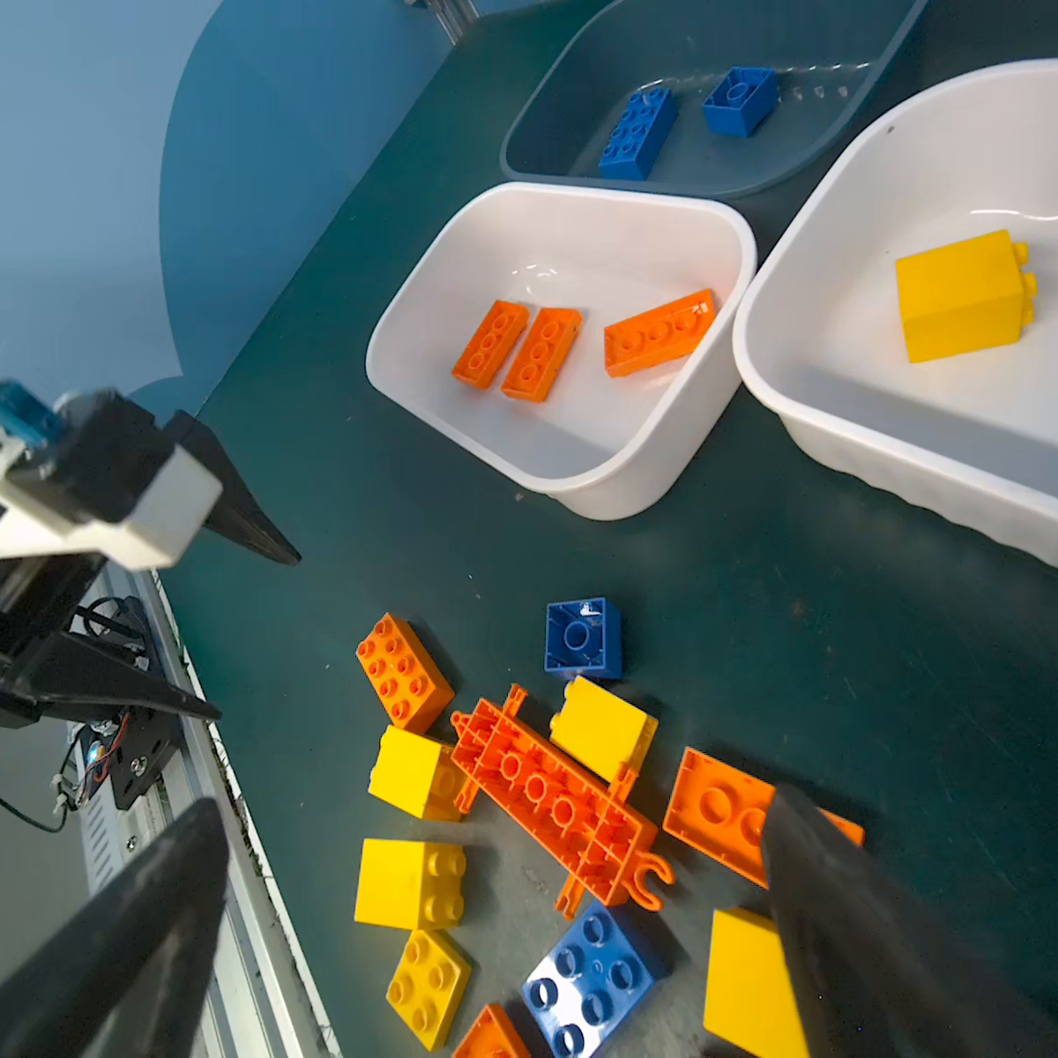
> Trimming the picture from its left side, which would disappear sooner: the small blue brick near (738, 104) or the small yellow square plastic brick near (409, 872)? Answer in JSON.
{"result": "the small yellow square plastic brick"}
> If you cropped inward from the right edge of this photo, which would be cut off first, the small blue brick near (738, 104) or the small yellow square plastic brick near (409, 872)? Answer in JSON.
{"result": "the small blue brick"}
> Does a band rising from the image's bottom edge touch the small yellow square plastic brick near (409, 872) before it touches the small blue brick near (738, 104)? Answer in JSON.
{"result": "yes"}
